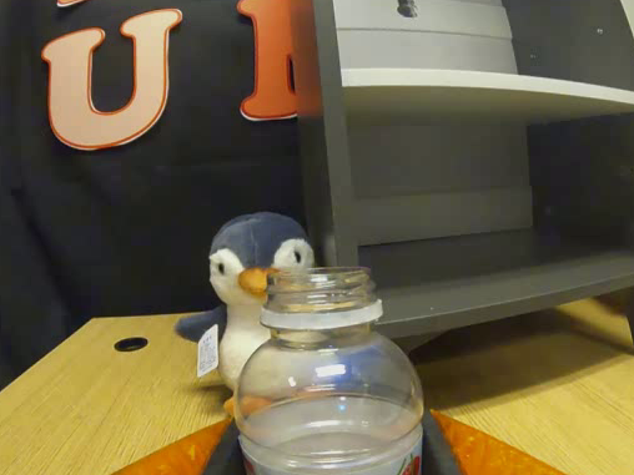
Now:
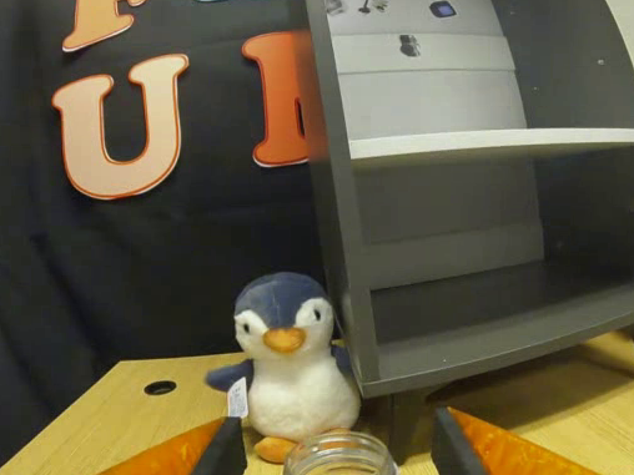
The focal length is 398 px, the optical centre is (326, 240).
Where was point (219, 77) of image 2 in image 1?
[211, 33]
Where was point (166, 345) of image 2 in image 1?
[141, 304]
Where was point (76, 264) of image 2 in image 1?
[54, 219]
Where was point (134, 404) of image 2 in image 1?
[102, 361]
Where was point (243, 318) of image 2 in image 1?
[219, 257]
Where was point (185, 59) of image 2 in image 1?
[179, 13]
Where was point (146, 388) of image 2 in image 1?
[116, 344]
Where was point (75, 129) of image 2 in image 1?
[62, 80]
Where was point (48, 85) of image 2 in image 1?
[39, 39]
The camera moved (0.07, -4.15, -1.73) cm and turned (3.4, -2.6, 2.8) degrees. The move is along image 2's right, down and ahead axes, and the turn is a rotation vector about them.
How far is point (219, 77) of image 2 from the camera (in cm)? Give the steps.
Same point in image 1: (211, 33)
Lens distortion: too large to triangulate
Depth by eye ≈ 69.9 cm
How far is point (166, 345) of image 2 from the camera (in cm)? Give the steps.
Same point in image 1: (141, 304)
Lens distortion: too large to triangulate
Depth by eye ≈ 76.7 cm
